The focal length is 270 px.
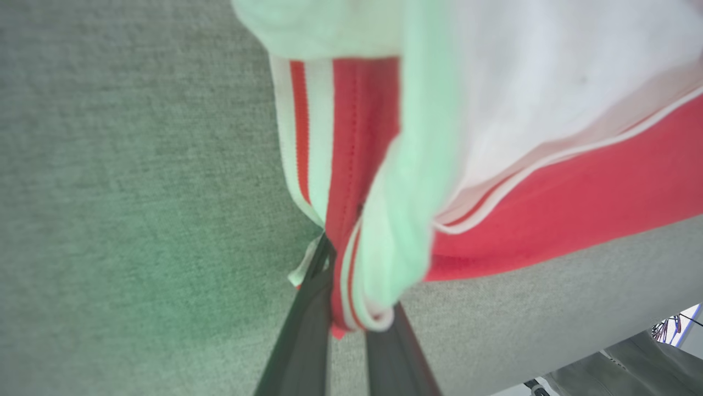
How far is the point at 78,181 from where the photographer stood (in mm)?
66

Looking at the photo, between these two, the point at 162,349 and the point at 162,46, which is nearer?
the point at 162,46

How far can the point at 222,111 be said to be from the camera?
68mm

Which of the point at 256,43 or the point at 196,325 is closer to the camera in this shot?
the point at 256,43

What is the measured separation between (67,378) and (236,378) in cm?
5.8

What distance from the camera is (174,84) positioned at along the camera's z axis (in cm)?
6.4

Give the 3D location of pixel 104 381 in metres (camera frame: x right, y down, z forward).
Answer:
(-0.089, 0.070, 0.091)

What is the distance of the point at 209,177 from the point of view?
0.07 metres

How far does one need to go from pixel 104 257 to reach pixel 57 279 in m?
0.02

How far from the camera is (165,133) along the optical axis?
0.220 ft

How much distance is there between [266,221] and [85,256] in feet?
0.17

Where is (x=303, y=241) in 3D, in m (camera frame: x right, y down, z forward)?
(-0.015, 0.017, 0.087)

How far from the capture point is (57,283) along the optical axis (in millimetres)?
74

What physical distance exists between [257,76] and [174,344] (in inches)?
3.70

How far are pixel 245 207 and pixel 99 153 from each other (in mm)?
38

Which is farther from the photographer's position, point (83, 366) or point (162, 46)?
point (83, 366)

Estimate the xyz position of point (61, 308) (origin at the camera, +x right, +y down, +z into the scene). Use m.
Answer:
(-0.088, 0.036, 0.077)

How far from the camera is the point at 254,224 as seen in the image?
0.265 feet

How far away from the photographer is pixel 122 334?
0.09 metres

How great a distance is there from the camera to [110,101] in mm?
62

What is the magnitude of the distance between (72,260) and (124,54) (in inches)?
2.34
